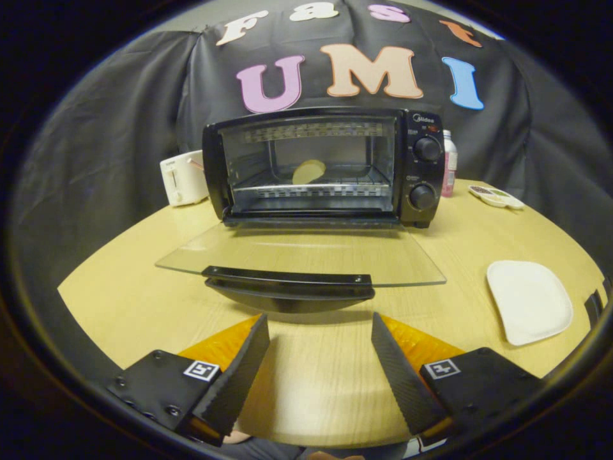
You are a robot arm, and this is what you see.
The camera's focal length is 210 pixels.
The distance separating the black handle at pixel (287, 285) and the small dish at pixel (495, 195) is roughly 61 centimeters.
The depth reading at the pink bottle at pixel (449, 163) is 40 centimeters.
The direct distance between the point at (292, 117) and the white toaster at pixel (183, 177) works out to 39 centimeters.
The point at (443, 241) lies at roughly 27 centimeters from the camera.
